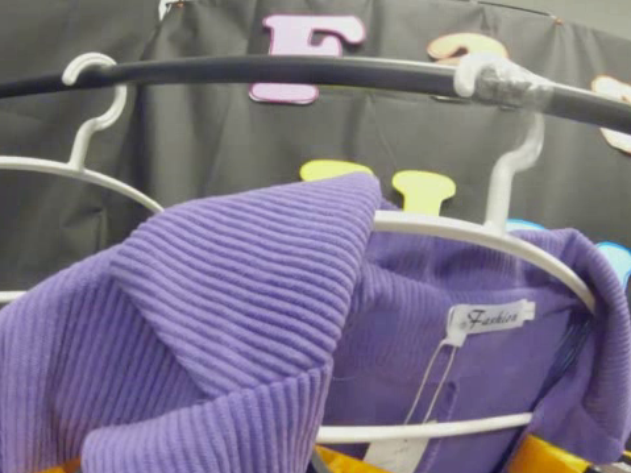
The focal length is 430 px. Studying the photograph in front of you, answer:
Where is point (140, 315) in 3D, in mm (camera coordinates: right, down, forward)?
(-48, 25, 108)

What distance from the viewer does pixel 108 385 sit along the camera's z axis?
10.6cm

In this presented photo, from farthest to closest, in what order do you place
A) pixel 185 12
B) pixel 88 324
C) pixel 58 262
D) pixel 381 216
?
pixel 185 12, pixel 58 262, pixel 381 216, pixel 88 324

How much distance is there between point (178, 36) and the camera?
104.6 cm

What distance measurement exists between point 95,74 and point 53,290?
0.21m

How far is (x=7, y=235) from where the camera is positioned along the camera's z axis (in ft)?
2.34

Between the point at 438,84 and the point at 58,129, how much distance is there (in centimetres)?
92.0

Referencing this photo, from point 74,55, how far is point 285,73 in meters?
0.94

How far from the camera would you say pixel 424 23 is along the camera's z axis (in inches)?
36.85

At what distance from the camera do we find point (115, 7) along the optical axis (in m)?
0.94

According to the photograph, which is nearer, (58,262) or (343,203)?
(343,203)

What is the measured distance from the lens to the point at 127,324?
10.8cm

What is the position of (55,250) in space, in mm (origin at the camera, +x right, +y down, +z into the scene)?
(-582, 36, 820)

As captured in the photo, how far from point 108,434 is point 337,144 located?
2.793 ft

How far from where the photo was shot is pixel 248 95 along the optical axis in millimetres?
940

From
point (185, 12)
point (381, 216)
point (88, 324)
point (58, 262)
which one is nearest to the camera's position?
point (88, 324)

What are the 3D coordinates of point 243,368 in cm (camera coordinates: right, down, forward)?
(-1.6, 3.5, 9.3)

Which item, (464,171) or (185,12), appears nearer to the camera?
(464,171)

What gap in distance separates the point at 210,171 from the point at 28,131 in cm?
43.6

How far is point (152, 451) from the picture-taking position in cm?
8.4

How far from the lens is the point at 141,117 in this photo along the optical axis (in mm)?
959

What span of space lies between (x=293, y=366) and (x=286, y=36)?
3.549 feet
